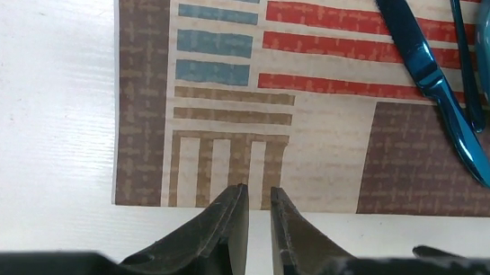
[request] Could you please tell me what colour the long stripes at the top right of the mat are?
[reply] The long stripes at the top right of the mat are red.
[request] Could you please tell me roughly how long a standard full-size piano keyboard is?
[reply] A standard 88-key piano keyboard is roughly 1.2 metres long.
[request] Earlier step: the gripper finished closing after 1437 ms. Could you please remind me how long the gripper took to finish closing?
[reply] 1437 ms
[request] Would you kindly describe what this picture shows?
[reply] A dark gripper is held over a patterned placemat on a white surface, with a shiny blue knife and another slim utensil lying at the right.
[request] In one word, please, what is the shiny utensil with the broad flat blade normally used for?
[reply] Cutting
[request] gripper to the blue knife at pixel 421,59: go left or go right?
[reply] right
[request] Determine the left-right offset of the thin blue utensil handle at pixel 457,14 from the fingertips. In cm, please.
[reply] right by 12.9 cm
